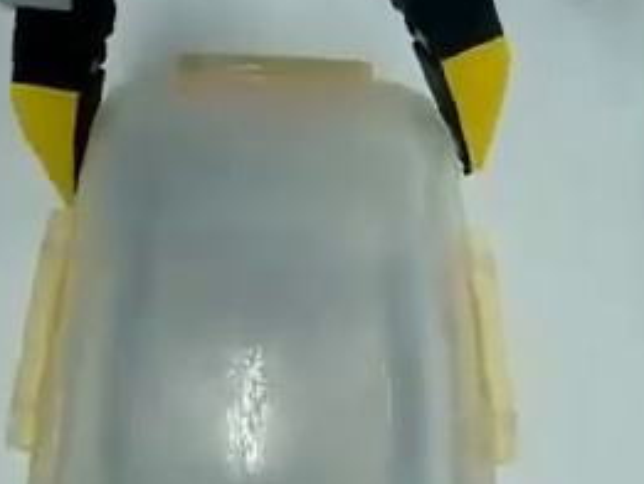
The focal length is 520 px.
I want to know how far pixel column 642, row 137 is from the camera. No need to be exact. -> 29 cm
Let me know the depth of pixel column 368, row 144. No need to be exact. -> 18 cm
I'd like to know which is nearer the camera: pixel column 573, row 346 or pixel column 586, row 11. -> Pixel column 573, row 346
Estimate how far from the lens pixel column 302, row 50 is. No need to be exact. -> 27 cm
Is the camera more than 8 cm away from pixel column 11, row 324? Return a boolean. -> True
distance camera pixel column 524, row 300
No need to be exact. -> 22 cm
